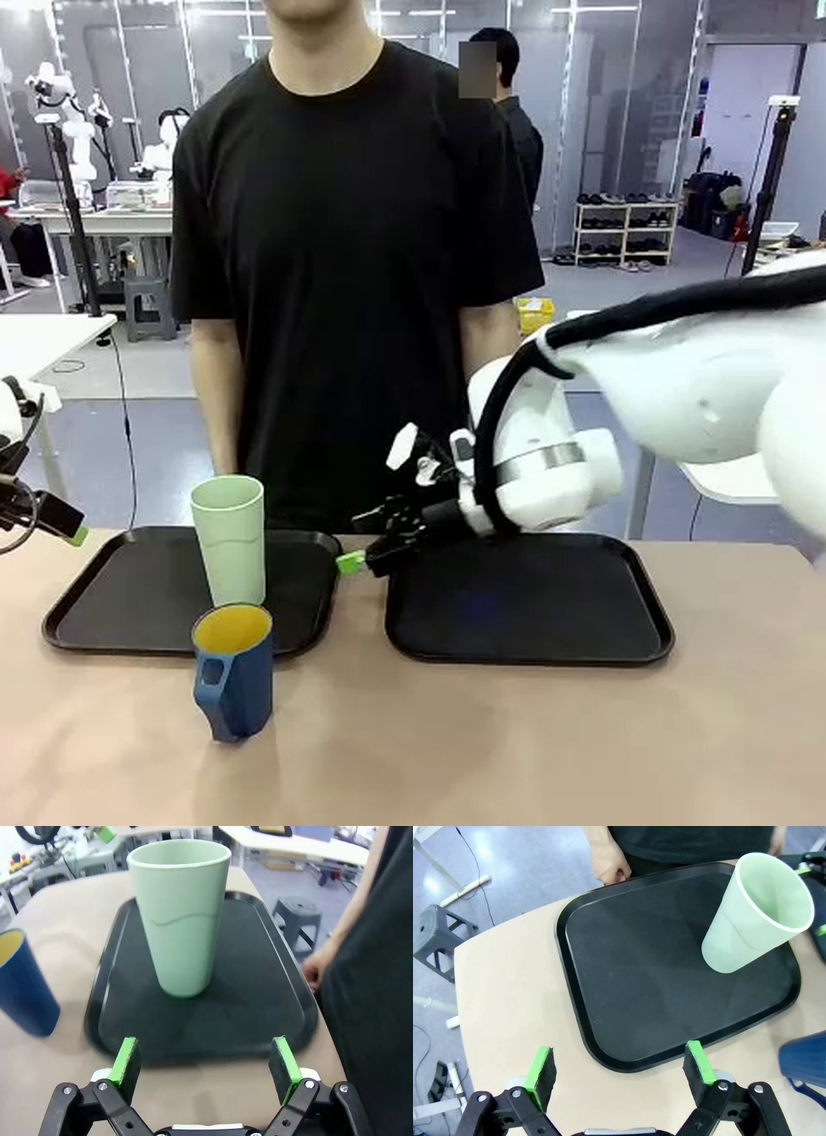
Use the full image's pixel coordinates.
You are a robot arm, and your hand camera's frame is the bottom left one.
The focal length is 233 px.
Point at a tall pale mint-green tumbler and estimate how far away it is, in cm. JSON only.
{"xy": [179, 915], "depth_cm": 18.2}
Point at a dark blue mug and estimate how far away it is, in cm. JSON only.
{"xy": [22, 991], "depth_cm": 17.8}
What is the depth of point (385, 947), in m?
0.194
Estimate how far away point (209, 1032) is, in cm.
24.3
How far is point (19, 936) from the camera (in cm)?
18.4
